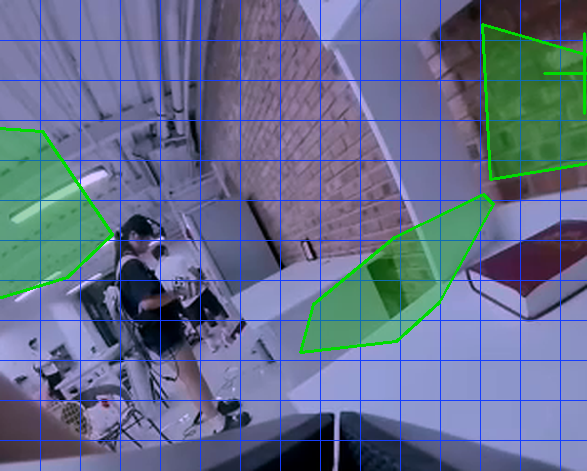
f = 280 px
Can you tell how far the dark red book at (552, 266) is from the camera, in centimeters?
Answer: 26.2 centimetres
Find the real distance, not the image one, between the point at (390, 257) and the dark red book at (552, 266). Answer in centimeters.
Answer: 83.5 centimetres
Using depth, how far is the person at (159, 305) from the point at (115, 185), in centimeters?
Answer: 304.5 centimetres
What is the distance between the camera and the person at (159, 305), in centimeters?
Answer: 144.0 centimetres
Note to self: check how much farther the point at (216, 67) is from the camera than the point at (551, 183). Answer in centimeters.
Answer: 142.8 centimetres
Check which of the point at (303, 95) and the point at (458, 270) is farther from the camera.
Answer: the point at (303, 95)
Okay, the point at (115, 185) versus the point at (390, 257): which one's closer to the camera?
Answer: the point at (390, 257)
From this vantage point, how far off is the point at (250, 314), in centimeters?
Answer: 115.6 centimetres
